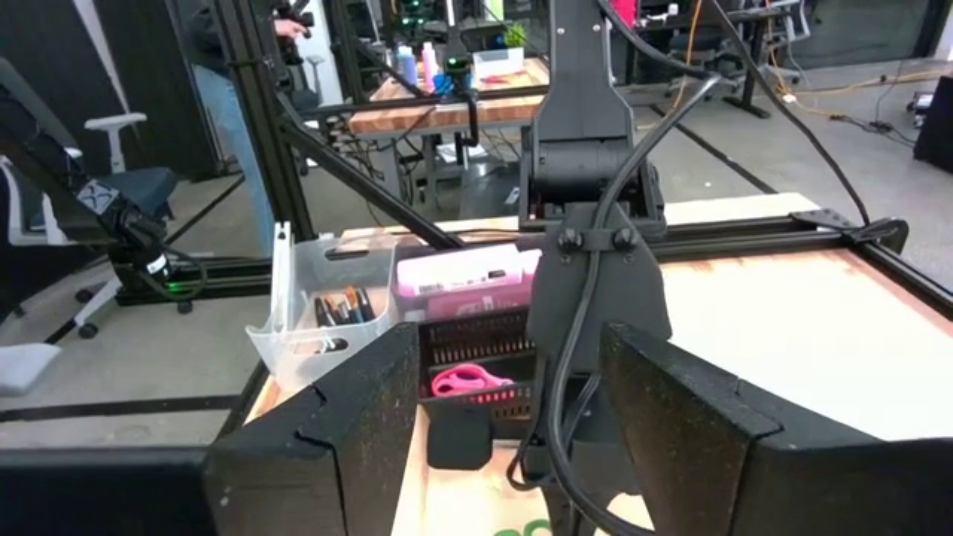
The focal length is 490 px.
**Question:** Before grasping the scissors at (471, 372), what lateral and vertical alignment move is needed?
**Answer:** Shift it 1.4 centimetres left and 21.2 centimetres down.

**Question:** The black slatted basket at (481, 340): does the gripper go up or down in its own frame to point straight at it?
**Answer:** You'd move down.

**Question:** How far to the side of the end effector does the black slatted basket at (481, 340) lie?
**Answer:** 0.3 centimetres left, approximately.

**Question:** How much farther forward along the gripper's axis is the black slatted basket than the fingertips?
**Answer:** 35.1 centimetres forward.

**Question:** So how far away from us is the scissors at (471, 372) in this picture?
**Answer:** Maybe 47.8 centimetres.

